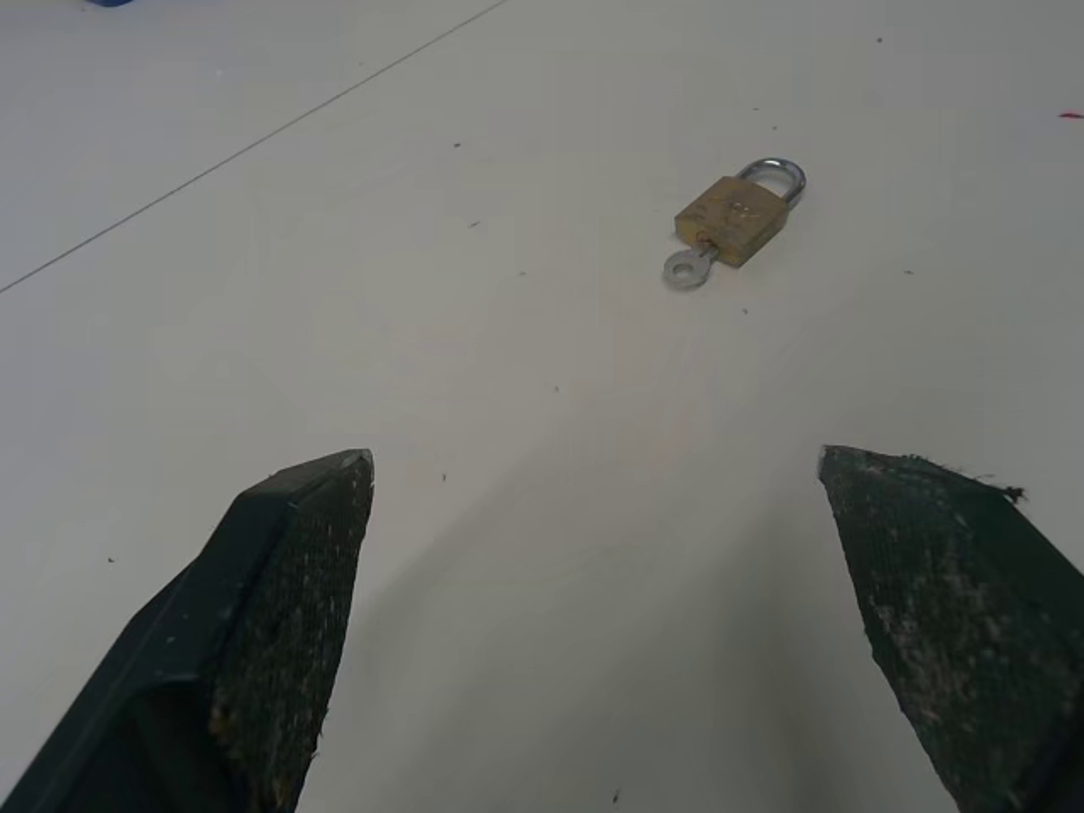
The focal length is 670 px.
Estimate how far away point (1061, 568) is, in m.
0.064
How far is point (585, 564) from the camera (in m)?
0.147
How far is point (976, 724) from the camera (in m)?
0.067
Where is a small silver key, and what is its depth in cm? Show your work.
Pixel: (686, 268)
Opposite edges: (664, 269), (710, 269)
Size in pixels = 710 - 664 = 46 px
Actual size ≈ 1.3 cm
Distance = focal length · actual size / size in pixels = 670 · 1.3 / 46 = 18.9 cm
